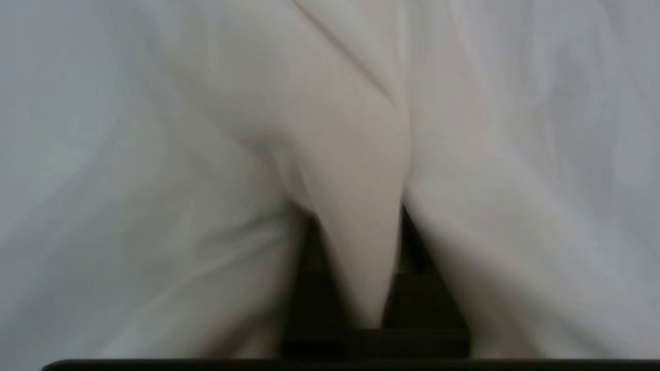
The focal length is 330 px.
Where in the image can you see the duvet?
(154, 154)

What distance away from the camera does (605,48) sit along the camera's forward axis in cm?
18.4
